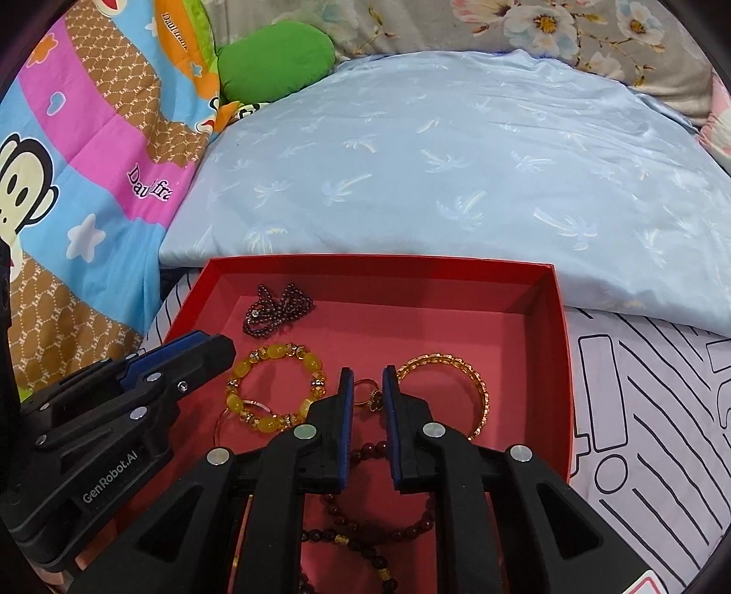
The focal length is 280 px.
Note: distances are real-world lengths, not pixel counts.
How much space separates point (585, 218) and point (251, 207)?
0.930ft

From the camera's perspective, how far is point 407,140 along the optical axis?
0.840ft

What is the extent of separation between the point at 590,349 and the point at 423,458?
5.71 inches

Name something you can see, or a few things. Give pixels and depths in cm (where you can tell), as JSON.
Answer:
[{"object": "gold bangle", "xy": [462, 379]}, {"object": "pale blue pillow", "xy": [457, 160], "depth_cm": 21.9}, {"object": "yellow stone bracelet", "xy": [274, 389]}, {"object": "bunched garnet string", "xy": [277, 311]}, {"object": "red box", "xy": [555, 366], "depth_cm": 11.0}, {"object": "dark red bead strand", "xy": [379, 526]}]

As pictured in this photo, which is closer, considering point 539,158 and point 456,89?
point 539,158

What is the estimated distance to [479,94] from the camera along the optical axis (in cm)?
32.3

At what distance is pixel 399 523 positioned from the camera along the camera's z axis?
0.115m

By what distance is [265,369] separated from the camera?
0.188 meters

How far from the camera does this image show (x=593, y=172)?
180mm

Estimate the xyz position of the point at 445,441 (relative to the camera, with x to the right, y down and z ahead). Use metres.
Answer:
(0.023, 0.039, 0.073)

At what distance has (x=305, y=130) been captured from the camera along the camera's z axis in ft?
1.109

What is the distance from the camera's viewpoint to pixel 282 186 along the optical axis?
0.824 feet

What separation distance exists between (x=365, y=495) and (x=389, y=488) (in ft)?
0.044

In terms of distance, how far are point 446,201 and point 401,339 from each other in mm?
106

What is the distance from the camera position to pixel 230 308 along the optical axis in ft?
0.733

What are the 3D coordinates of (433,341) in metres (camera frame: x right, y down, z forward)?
(0.041, 0.021, 0.171)

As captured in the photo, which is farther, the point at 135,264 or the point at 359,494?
the point at 135,264

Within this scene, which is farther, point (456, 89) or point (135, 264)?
point (456, 89)
